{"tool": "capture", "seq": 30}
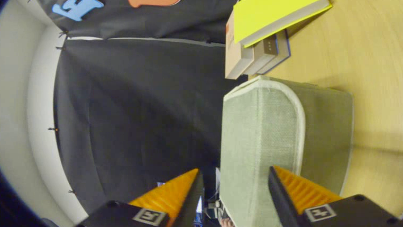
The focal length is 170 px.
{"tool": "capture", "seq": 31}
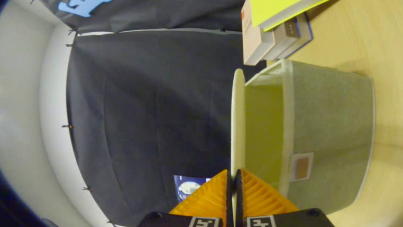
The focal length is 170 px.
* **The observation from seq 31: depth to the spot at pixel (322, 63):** 27.8 cm
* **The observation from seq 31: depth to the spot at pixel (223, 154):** 97.5 cm
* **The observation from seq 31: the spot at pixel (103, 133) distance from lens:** 100.3 cm
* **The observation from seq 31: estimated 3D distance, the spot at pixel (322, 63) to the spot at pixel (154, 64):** 84.7 cm
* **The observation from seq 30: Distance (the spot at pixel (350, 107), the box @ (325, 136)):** 8.2 cm
